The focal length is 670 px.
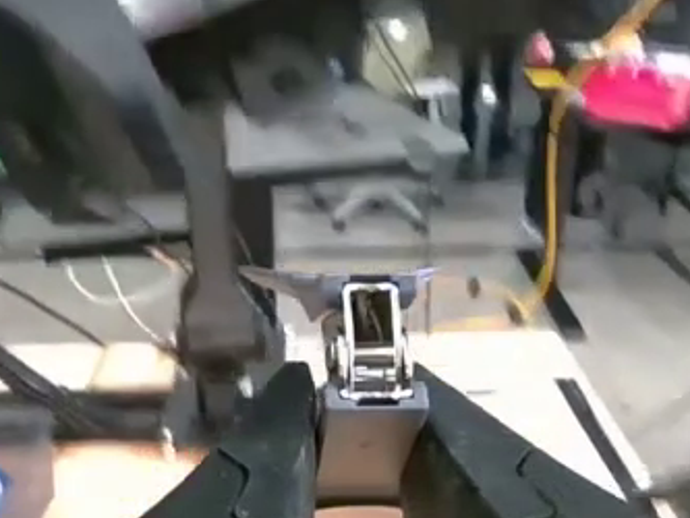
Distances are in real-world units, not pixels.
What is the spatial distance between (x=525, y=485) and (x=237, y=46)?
11.6 centimetres

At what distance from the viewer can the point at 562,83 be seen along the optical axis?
2.42 metres

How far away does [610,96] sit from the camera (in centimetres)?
219.3

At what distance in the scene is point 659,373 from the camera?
220.3cm

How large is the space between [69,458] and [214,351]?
0.628ft

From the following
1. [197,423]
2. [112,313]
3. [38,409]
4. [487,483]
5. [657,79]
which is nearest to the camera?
[487,483]

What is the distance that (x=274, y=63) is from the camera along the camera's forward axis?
15.6 cm

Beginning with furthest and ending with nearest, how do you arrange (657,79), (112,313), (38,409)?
(112,313) > (657,79) > (38,409)

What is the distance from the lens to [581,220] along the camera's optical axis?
339.9 cm

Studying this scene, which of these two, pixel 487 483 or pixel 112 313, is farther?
pixel 112 313

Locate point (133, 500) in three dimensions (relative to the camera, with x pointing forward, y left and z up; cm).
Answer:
(60.2, 19.6, -22.4)

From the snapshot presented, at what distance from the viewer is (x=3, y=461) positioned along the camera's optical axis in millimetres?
576

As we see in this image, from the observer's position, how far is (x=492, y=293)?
8.941 ft

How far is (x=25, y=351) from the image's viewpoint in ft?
2.70

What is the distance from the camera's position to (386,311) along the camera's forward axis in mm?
95

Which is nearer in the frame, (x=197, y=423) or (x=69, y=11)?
(x=69, y=11)

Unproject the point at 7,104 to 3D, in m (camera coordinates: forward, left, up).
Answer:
(0.123, 0.064, 0.029)

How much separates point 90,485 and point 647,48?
221.3 centimetres

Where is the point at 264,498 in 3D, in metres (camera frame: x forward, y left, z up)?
(0.063, 0.008, -0.023)

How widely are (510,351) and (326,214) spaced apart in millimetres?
2753

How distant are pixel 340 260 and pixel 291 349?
2160 mm

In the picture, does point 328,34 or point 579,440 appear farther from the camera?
point 579,440

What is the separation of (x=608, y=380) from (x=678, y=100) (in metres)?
0.88
